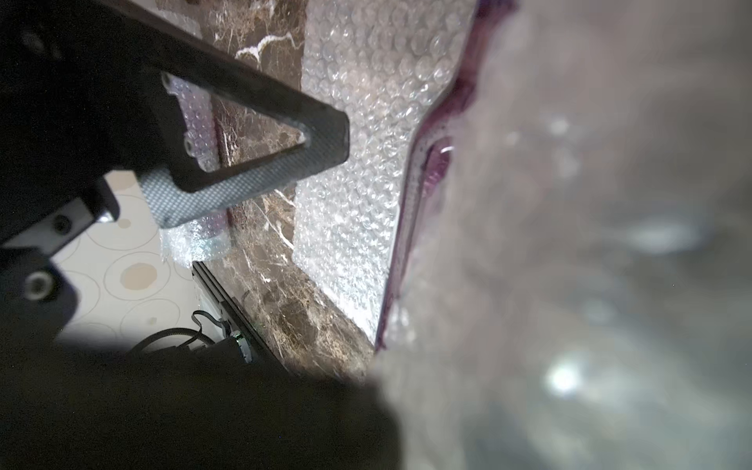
### Which way, and how far, should the hand shift sideways to be centered on the bubble wrap located at (x=382, y=49) (centimeters)?
0.3 right

### How far away along the pointing direction is the bubble wrap located at (x=382, y=49) from the gripper fingertips (centimeters)?
10.6

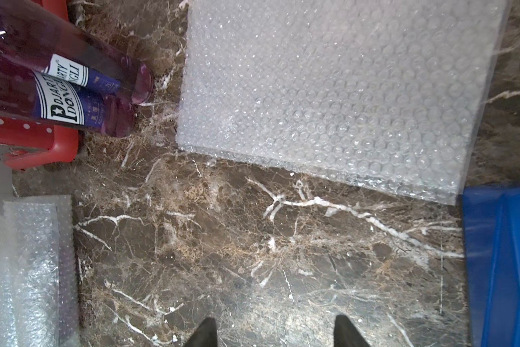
### Which way, and how far, should the hand shift sideways to be centered on the bottle located at (x=15, y=27) (centimeters)?
22.3 left

### How far away along the pointing direction is the bottle located at (x=15, y=27) from the gripper fingertips (centimeters)?
16.8

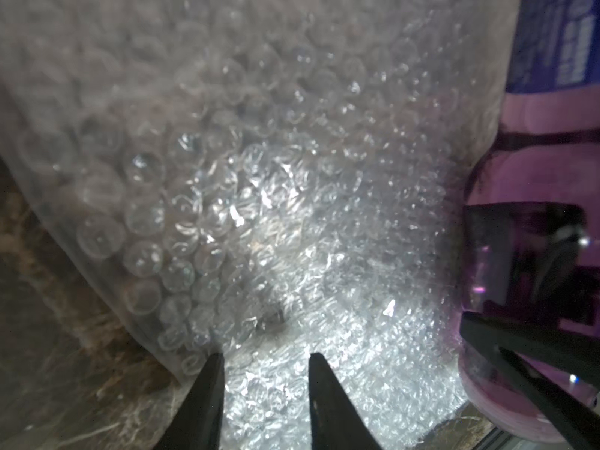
### Which way, and how far, should the hand shift sideways to be centered on the bubble wrap sheet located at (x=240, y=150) (centimeters)?
0.8 left

### How far away along the pointing direction is the bubble wrap sheet from the gripper fingertips (centimeters)?
1.5

